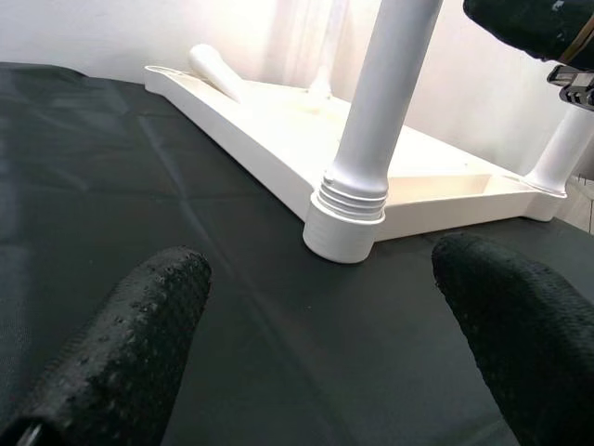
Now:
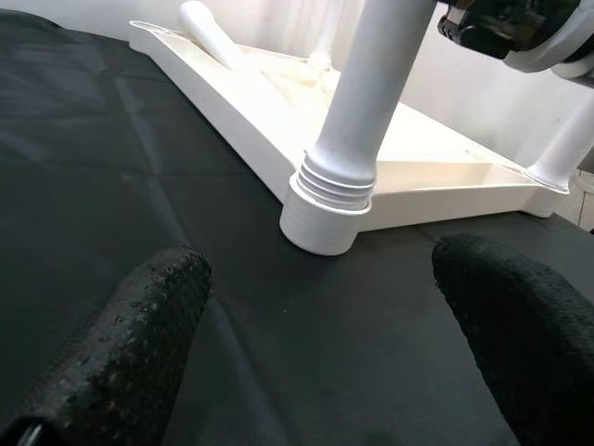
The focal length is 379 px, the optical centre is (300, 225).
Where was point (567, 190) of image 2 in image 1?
[564, 194]
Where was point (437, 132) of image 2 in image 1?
[438, 149]
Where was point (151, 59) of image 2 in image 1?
[166, 99]
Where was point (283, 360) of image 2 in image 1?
[320, 350]
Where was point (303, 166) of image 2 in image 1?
[322, 184]
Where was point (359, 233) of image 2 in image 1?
[375, 243]
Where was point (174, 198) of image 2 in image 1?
[205, 219]
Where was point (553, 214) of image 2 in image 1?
[554, 218]
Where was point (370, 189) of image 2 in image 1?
[383, 201]
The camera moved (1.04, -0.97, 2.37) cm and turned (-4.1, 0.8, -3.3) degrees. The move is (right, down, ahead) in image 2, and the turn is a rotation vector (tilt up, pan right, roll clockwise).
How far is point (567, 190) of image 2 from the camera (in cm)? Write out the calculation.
Match in image 1: (564, 194)
Lens distortion: small
With the camera's turn undone = (564, 194) rotated by (4.1, -0.8, 3.3) degrees = (560, 182)
Parallax in y = 182 - 190 = -8 px, too small to triangulate
Estimated depth ≈ 43.5 cm
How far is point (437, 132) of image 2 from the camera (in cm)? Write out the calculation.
Match in image 1: (438, 149)
Lens distortion: small
With the camera's turn undone = (438, 149) rotated by (4.1, -0.8, 3.3) degrees = (439, 129)
Parallax in y = 129 - 132 = -3 px, too small to triangulate
Estimated depth ≈ 53.3 cm
